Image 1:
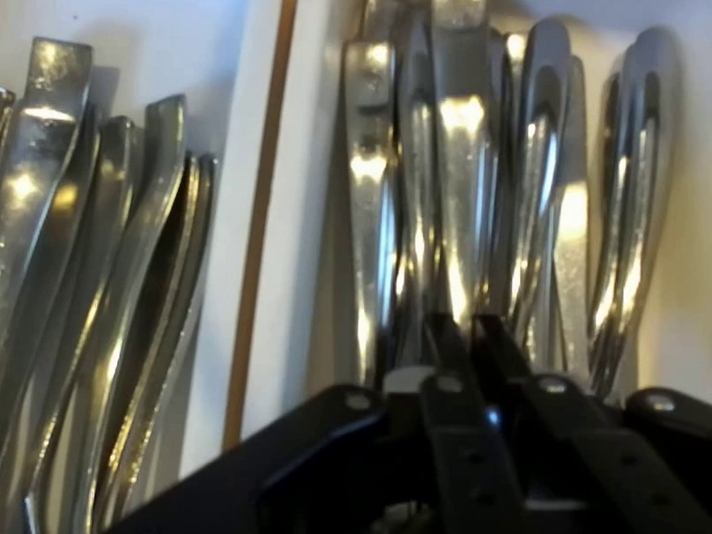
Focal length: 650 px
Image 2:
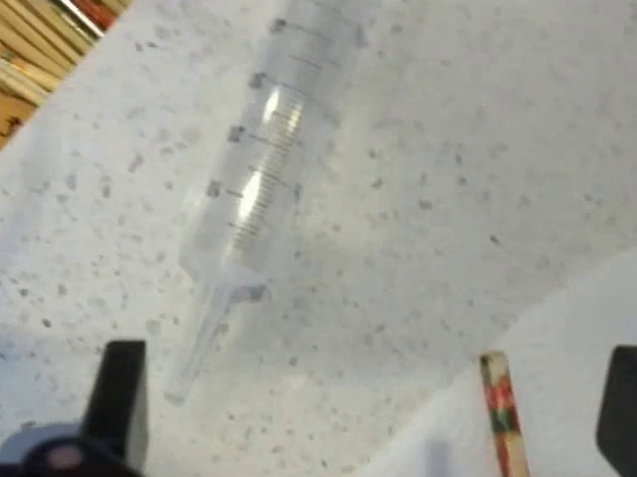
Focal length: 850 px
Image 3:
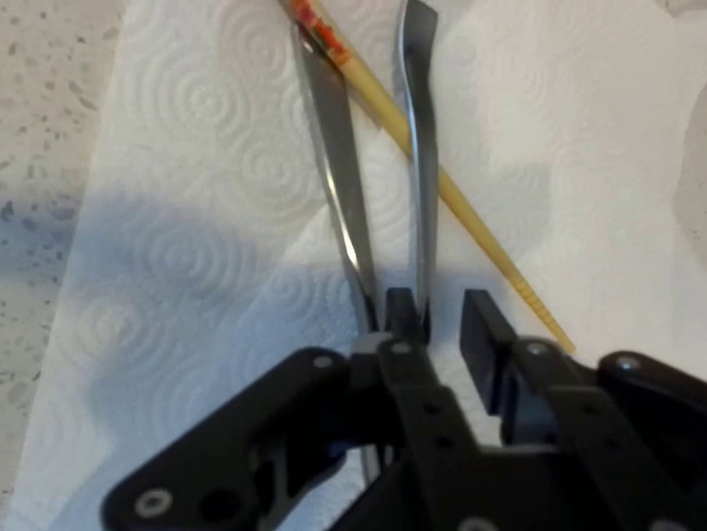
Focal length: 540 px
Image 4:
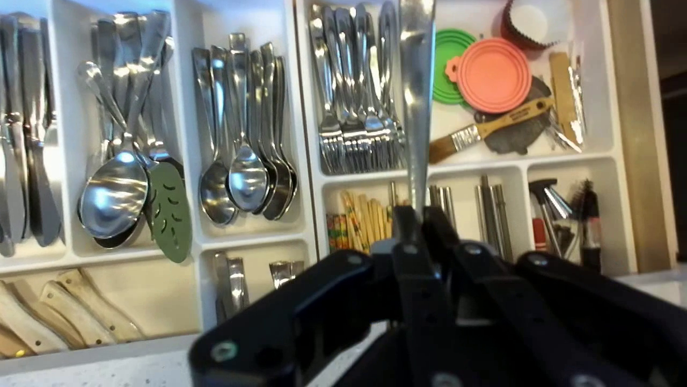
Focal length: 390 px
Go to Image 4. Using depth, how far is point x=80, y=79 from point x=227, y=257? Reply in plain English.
In the real scene, point x=80, y=79 and point x=227, y=257 are separated by 24.5 centimeters, point to point.
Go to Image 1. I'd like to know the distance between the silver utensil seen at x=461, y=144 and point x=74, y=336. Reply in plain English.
A straight line from the silver utensil seen at x=461, y=144 to point x=74, y=336 would be 11.9 centimeters long.
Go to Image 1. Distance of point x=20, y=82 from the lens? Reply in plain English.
The distance between the lens and point x=20, y=82 is 19.7 centimeters.
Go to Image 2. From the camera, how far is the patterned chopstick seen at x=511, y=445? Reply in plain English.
The distance from the camera to the patterned chopstick seen at x=511, y=445 is 29.9 centimeters.
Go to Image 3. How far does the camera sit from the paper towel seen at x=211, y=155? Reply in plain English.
Measured from the camera, the paper towel seen at x=211, y=155 is 16.9 centimeters away.
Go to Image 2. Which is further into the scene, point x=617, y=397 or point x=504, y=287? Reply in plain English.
Of point x=617, y=397 and point x=504, y=287, the one sitting further away is point x=504, y=287.
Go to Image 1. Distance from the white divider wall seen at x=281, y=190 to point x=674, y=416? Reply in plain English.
Straight-line distance, point x=674, y=416 to the white divider wall seen at x=281, y=190: 9.6 centimeters.
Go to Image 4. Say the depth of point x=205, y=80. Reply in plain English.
The z-distance from the camera to point x=205, y=80 is 43.9 centimeters.
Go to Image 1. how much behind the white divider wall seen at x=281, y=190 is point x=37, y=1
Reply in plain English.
With the white divider wall seen at x=281, y=190 set to zero depth, point x=37, y=1 sits at 4.7 centimeters.
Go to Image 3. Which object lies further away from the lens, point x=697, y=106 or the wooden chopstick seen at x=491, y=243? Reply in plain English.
Comparing how far point x=697, y=106 and the wooden chopstick seen at x=491, y=243 are from the camera, the farther is point x=697, y=106.
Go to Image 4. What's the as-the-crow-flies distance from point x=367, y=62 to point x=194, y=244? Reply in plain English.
The 3D distance between point x=367, y=62 and point x=194, y=244 comes to 27.9 centimeters.
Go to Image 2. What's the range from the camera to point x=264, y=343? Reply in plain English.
Seen from the camera, point x=264, y=343 lies at a depth of 27.7 centimeters.
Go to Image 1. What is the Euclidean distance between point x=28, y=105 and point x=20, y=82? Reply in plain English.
Measured in 3D, the distance from point x=28, y=105 to point x=20, y=82 is 1.8 centimeters.
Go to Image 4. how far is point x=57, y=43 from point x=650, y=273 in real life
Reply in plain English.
Between point x=650, y=273 and point x=57, y=43, the distance is 68.3 centimeters.
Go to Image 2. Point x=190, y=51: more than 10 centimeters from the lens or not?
Yep.
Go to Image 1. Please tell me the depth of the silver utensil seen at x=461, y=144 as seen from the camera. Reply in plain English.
The range from the camera to the silver utensil seen at x=461, y=144 is 18.6 centimeters.
